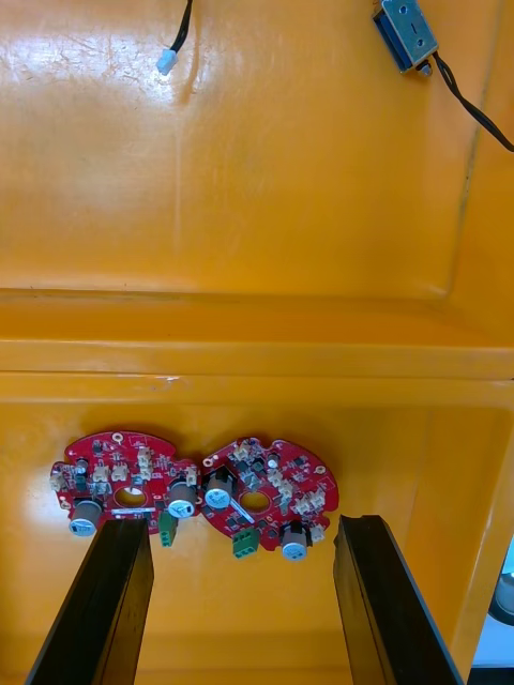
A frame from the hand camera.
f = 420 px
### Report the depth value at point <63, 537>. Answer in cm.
roughly 28.3 cm

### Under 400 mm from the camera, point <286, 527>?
yep

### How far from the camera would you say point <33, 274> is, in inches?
roughly 8.9 in

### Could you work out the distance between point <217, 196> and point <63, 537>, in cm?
roughly 24.6 cm

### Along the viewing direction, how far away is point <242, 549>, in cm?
roughly 27.1 cm

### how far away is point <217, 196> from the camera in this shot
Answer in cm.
roughly 21.8 cm

